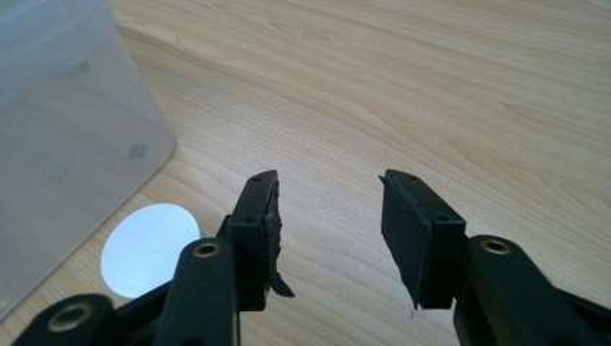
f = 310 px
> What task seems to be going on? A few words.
Possibly picking up the white disc
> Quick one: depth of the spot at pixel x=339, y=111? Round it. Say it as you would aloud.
Twenty-four centimetres
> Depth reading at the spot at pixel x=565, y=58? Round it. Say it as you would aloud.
Twenty-six centimetres
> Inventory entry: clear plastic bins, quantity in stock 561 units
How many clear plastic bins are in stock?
There are 561 units in stock.
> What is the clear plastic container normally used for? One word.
Storage
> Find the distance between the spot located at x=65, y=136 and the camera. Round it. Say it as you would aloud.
Fifteen centimetres
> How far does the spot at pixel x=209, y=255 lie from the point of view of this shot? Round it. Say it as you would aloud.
Seven centimetres
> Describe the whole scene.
A black two-fingered gripper is held open over a light wood-grain surface. A flat, round white object lies to the left, partly behind the gripper, and a translucent plastic container stands at the upper left. The space between the gripper's fingers is empty.
